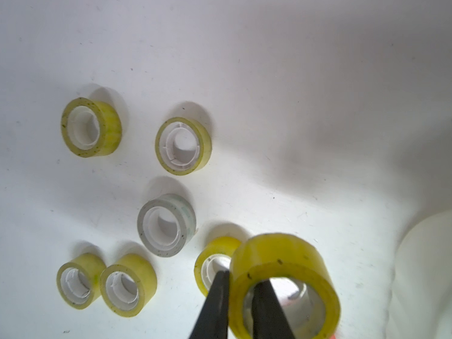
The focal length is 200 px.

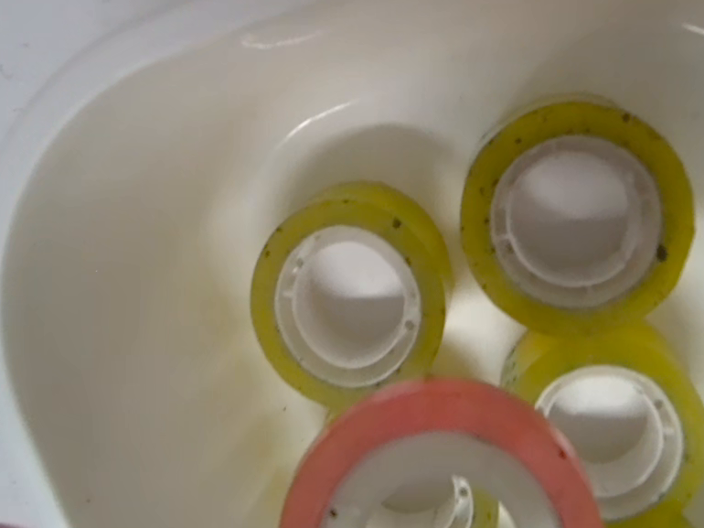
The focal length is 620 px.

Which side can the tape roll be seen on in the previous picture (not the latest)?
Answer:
left
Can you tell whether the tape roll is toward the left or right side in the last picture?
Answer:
right
